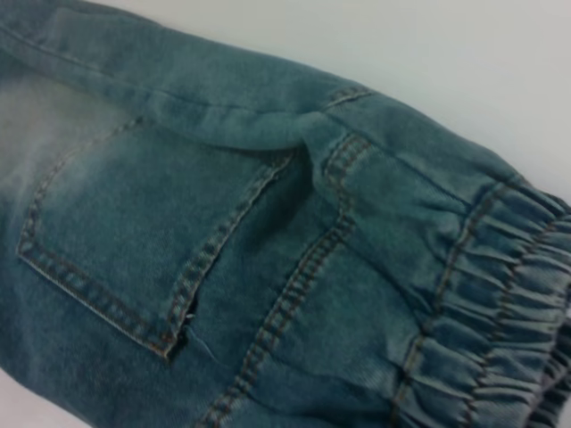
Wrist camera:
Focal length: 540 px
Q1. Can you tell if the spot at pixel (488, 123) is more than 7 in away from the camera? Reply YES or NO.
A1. YES

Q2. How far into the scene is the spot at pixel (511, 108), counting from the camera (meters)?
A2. 0.274

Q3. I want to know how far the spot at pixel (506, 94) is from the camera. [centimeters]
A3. 27.8

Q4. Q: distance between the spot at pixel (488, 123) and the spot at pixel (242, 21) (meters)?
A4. 0.173

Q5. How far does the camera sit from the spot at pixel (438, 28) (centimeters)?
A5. 30.9

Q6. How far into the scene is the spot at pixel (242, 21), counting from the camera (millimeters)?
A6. 354

